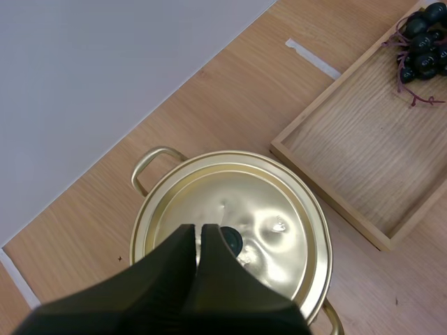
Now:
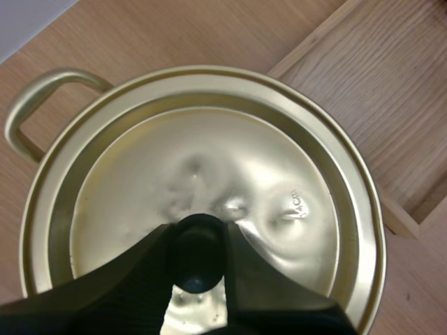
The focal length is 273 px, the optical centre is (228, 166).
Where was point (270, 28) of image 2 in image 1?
[277, 110]
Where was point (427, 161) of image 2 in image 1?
[398, 193]
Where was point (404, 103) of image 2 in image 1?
[375, 153]
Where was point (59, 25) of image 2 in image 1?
[149, 119]
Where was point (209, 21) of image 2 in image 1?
[238, 109]
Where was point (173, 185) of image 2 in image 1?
[213, 207]
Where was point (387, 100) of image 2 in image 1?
[363, 151]
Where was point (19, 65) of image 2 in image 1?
[126, 144]
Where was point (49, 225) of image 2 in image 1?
[147, 229]
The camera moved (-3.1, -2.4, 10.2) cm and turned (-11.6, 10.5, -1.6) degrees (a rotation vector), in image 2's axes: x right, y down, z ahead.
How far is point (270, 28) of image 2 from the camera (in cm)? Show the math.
Match in image 1: (277, 110)
Lens distortion: small
With the camera's turn undone = (277, 110) rotated by (11.6, -10.5, 1.6) degrees = (230, 51)
Shift in x = 230 - 270 = -40 px
Pixels from centre = 230 - 228 = 2 px
Depth = (focal length × move right - pixels from centre × move ahead) / shift = (273 × (-3.1) - 2 × 10.2) / (-40) = (-846.3 - 20.4) / (-40) = -866.7 / (-40) = 21.7 cm
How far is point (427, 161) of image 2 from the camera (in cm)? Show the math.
Match in image 1: (398, 193)
Lens distortion: small
With the camera's turn undone = (398, 193) rotated by (11.6, -10.5, 1.6) degrees = (335, 141)
Shift in x = 335 - 427 = -92 px
Pixels from centre = 335 - 228 = 107 px
Depth = (focal length × move right - pixels from centre × move ahead) / shift = (273 × (-3.1) - 107 × 10.2) / (-92) = (-846.3 - 1091.4) / (-92) = -1937.7 / (-92) = 21.1 cm
